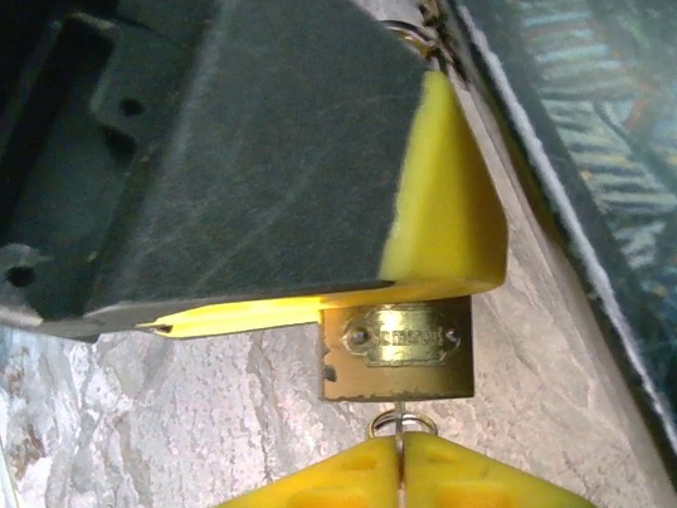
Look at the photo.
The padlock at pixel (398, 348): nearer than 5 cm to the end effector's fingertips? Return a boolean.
true

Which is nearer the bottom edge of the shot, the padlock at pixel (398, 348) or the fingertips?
the fingertips

